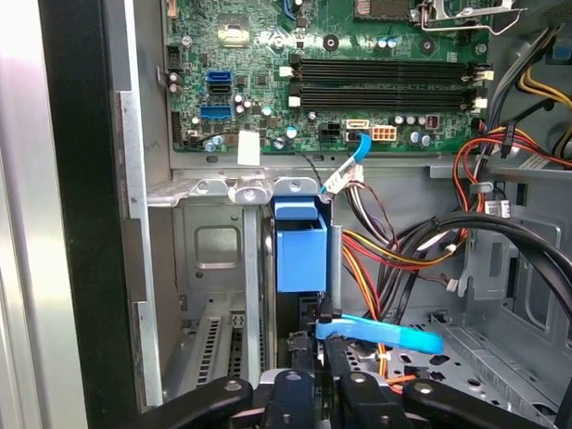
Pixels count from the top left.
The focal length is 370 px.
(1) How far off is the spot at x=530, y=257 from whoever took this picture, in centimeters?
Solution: 22.6 centimeters
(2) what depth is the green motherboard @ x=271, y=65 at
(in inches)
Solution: 11.1 inches
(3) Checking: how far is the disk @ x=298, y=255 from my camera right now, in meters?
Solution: 0.156 meters
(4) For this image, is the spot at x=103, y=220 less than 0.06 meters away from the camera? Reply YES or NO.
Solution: NO
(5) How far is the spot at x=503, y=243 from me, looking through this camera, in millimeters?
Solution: 273 millimeters
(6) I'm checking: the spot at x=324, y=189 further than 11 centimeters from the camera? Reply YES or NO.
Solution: YES
